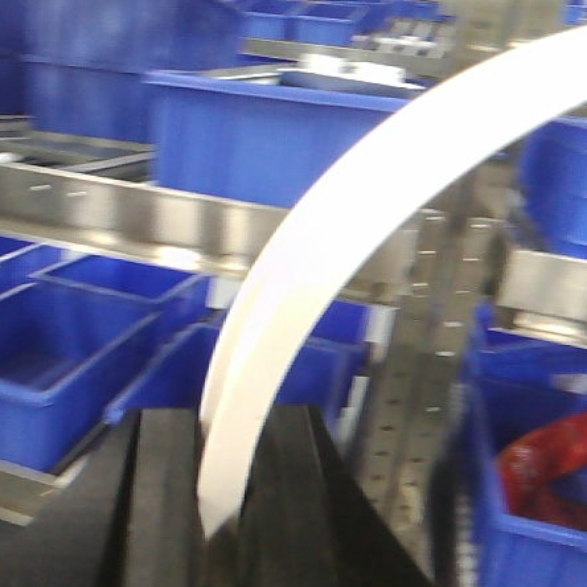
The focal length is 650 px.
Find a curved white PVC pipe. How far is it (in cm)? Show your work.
Pixel: (356, 202)
Opposite edges: (202, 425), (577, 27)
Size in pixels = sqrt((577 - 202)**2 + (425 - 27)**2) = 547 px
True size ~ 7.7 cm
Depth = focal length * true size / size in pixels = 650 * 7.7 / 547 = 9.1 cm
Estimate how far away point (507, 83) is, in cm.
8.6
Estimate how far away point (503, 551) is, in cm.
99.5
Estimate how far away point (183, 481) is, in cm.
9.0
